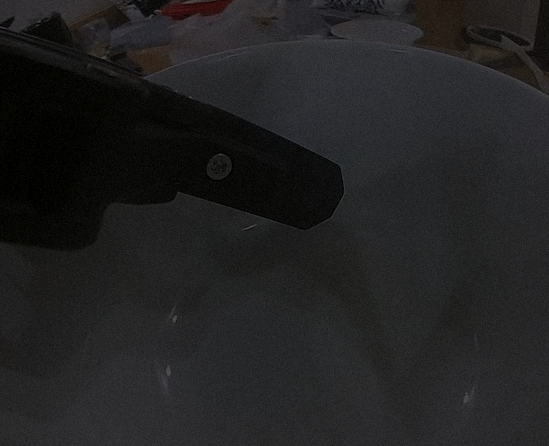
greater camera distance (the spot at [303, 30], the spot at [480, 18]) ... The spot at [480, 18]
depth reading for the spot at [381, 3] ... 3.6 feet
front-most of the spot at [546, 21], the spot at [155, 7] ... The spot at [546, 21]
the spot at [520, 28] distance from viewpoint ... 3.9 feet
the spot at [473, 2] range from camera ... 4.0 feet
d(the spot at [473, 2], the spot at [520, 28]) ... 0.8 feet
